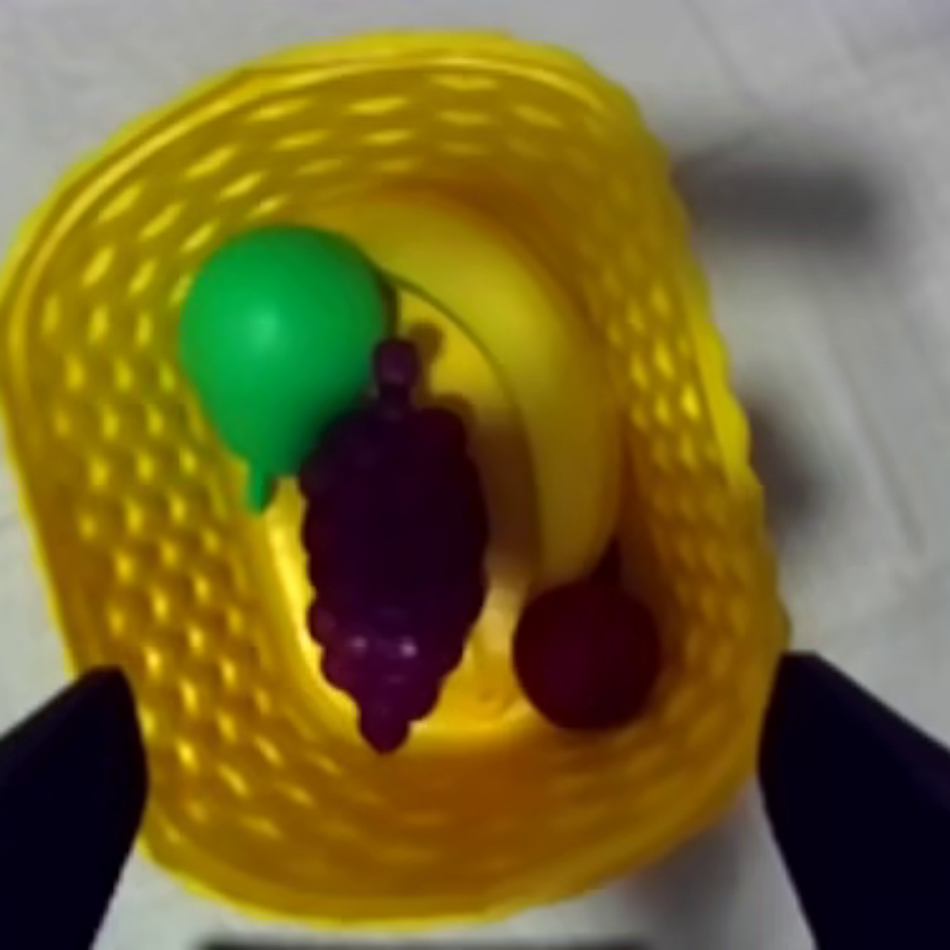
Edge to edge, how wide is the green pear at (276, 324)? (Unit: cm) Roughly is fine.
I'd estimate 7 cm.
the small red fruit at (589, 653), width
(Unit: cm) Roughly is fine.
4 cm, roughly.
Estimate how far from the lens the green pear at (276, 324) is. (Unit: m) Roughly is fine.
About 0.27 m from the camera.
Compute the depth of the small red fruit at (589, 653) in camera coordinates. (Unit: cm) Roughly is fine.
28 cm from the camera.
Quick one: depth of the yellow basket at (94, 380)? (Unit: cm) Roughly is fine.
Roughly 26 cm.
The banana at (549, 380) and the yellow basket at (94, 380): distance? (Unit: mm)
It comes to 130 mm.
